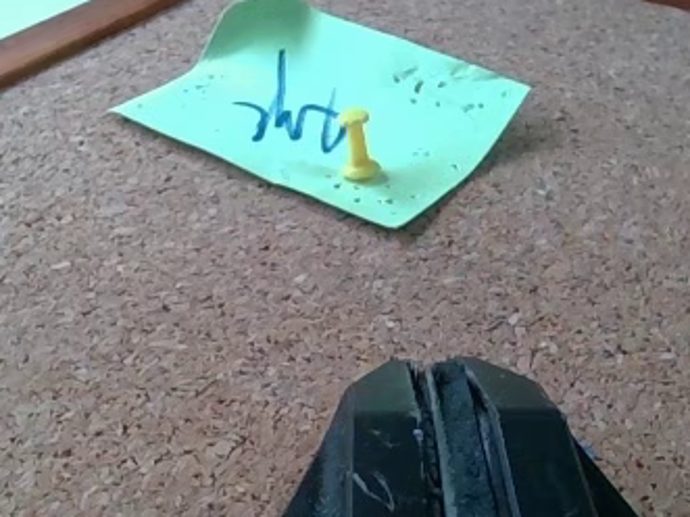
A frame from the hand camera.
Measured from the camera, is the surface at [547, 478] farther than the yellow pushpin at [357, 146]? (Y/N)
N
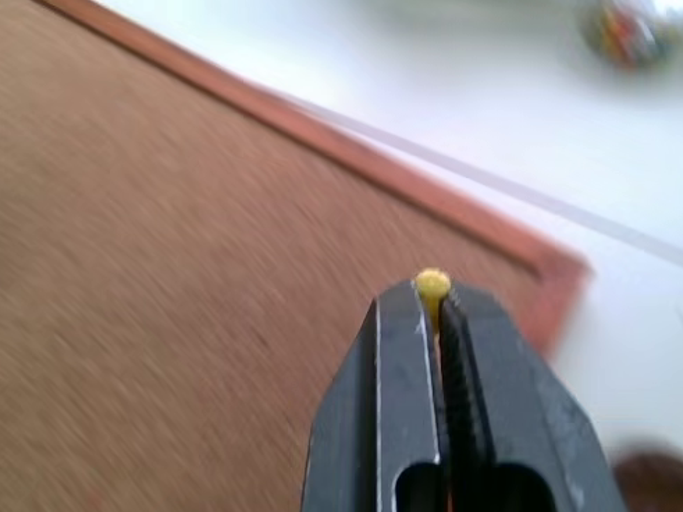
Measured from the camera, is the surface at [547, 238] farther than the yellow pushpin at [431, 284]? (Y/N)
Y
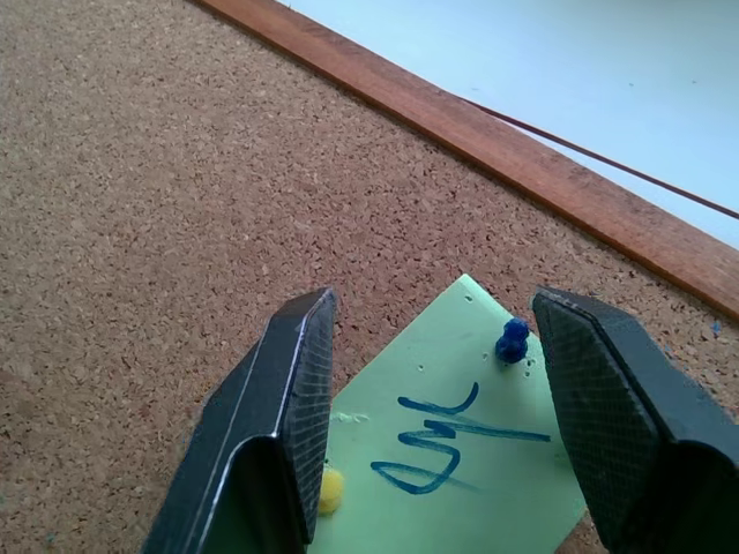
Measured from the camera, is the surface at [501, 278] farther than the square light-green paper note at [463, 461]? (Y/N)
Y
